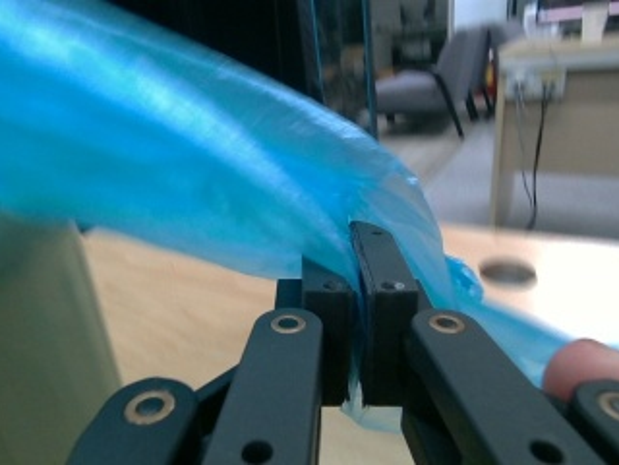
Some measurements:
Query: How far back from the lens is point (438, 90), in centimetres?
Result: 316
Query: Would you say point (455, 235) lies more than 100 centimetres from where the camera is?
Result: no
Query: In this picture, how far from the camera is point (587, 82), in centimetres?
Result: 128
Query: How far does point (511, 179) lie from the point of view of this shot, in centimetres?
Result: 161
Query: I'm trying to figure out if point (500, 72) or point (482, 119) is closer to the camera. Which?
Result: point (500, 72)
